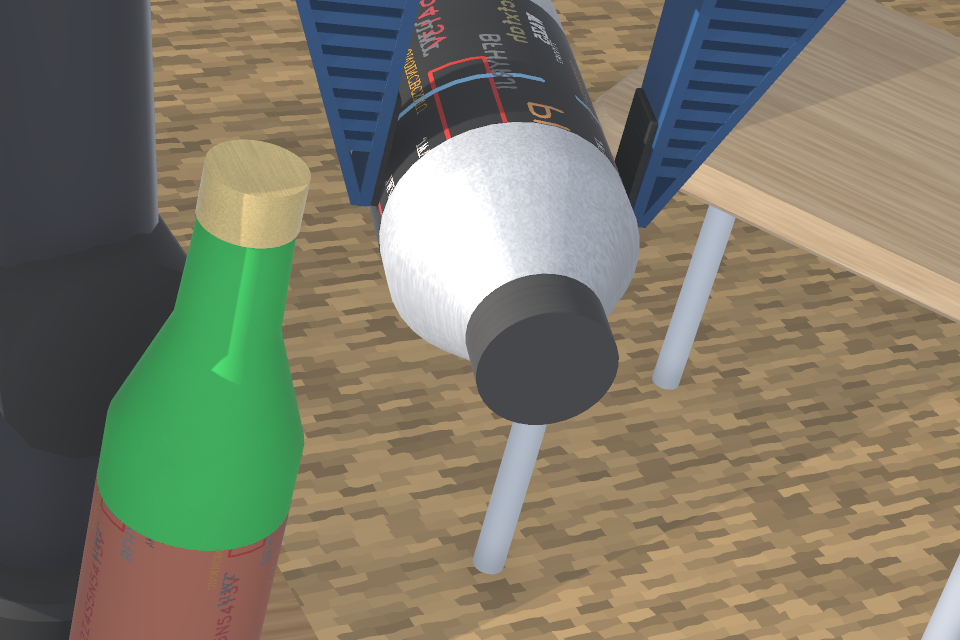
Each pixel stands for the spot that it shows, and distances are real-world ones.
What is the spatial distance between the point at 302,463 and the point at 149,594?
136.3cm

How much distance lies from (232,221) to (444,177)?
16.0cm

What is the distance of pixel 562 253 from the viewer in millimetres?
470

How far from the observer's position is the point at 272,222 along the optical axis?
62.5cm

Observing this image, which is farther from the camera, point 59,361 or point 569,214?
point 59,361

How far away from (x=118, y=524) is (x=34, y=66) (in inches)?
5.44

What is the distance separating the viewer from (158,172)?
94.13 inches

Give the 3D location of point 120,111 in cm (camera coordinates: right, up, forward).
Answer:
(-10.7, 6.2, 66.9)

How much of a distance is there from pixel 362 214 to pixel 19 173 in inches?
68.61

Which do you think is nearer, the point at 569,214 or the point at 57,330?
the point at 569,214

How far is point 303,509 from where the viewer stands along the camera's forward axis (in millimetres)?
1989

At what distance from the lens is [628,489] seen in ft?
6.956

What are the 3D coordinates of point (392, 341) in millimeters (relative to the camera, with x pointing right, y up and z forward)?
(-87, -21, 2232)

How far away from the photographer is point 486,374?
46.2 centimetres

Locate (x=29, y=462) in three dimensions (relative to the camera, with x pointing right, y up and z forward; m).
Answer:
(-0.148, -0.047, 0.739)

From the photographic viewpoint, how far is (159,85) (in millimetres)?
2542

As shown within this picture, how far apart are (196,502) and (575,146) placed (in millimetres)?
223

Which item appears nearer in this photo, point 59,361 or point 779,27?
point 779,27

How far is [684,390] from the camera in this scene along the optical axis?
7.471 feet

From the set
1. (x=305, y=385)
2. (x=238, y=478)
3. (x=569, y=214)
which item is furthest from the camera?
(x=305, y=385)

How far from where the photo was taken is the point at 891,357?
7.932 feet

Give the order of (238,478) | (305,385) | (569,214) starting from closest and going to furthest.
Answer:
(569,214) → (238,478) → (305,385)
